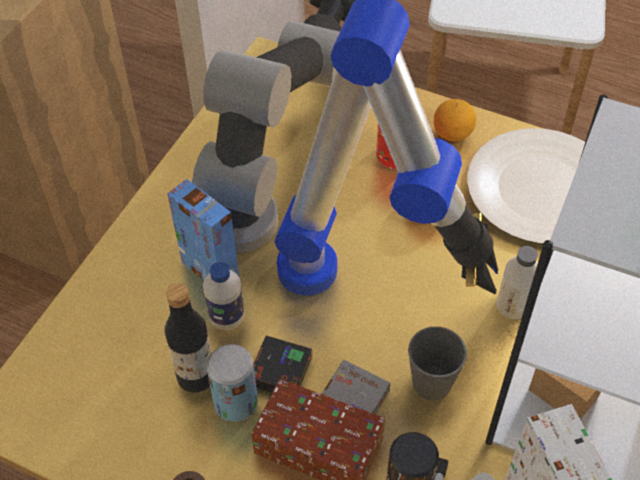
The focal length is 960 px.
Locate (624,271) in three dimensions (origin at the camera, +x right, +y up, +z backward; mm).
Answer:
(320, -33, -1014)

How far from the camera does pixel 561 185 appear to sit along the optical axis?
1711mm

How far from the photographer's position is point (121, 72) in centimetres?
233.0

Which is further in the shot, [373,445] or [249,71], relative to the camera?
[249,71]

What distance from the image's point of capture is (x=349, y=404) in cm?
142.8

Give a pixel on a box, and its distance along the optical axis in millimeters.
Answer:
(280,363), 1473 millimeters

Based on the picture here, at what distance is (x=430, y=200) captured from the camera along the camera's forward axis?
1.210 metres

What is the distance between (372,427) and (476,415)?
0.181 metres

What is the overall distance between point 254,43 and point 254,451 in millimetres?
891

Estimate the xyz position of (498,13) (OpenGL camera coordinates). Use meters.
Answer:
(0.453, 0.575, -2.445)

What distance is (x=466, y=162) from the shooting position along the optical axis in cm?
175.1

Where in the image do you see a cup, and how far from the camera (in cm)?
[435, 359], 148.0 cm

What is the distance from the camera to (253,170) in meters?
1.521

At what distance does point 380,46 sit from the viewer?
1.117 m

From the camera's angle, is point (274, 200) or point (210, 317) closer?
point (210, 317)

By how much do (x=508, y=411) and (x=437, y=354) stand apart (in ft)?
0.441

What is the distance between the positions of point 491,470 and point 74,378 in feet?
2.120

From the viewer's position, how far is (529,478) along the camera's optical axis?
1.148 m

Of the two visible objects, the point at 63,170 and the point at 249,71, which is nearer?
the point at 249,71
